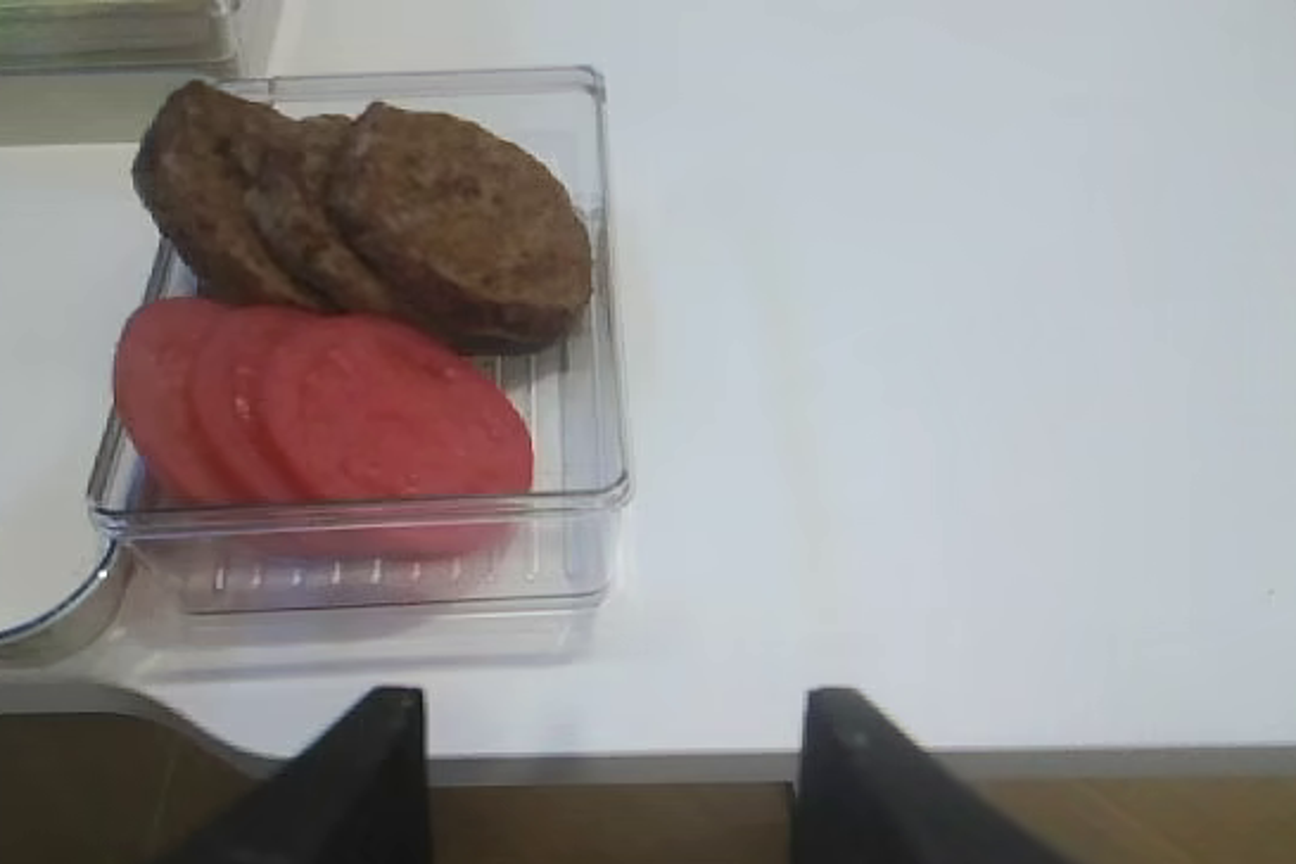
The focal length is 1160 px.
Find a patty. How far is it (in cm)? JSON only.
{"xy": [464, 224], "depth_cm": 36.2}
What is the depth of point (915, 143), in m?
0.456
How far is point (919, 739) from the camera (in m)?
0.300
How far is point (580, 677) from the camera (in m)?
0.311
